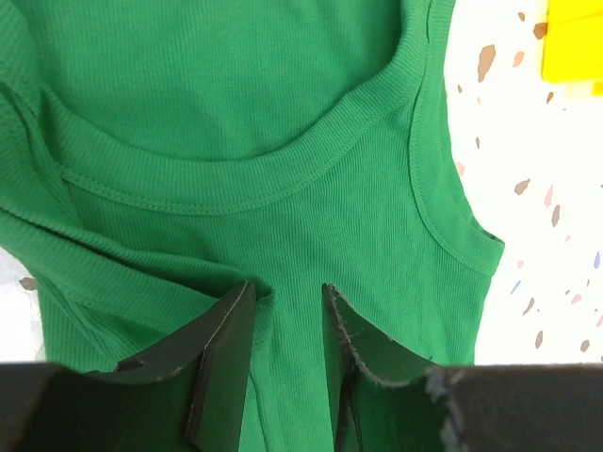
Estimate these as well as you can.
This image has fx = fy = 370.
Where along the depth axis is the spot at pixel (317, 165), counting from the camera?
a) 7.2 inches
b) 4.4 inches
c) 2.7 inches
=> a) 7.2 inches
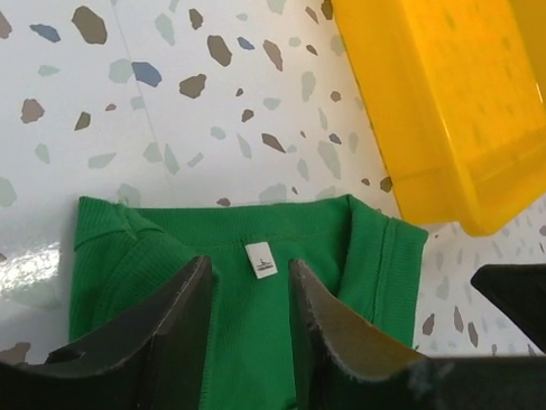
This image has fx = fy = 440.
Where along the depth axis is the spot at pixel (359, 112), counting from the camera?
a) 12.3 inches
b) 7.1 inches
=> a) 12.3 inches
